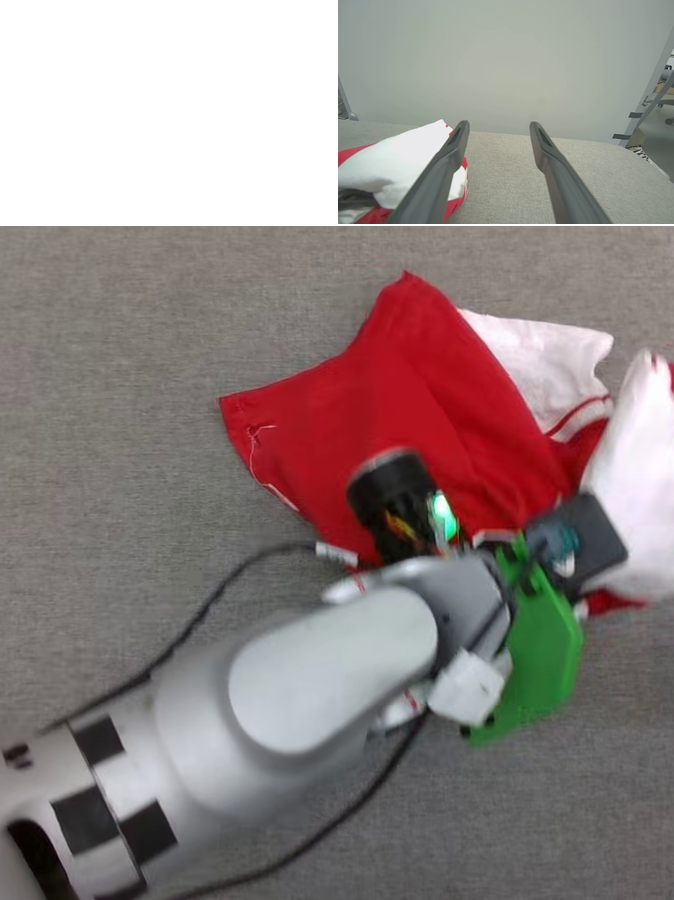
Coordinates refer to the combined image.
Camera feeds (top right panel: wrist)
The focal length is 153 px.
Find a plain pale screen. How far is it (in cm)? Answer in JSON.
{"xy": [494, 62], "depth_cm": 51.1}
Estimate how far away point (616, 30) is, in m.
0.422
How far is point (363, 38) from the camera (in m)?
0.542
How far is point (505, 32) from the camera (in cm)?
46.7
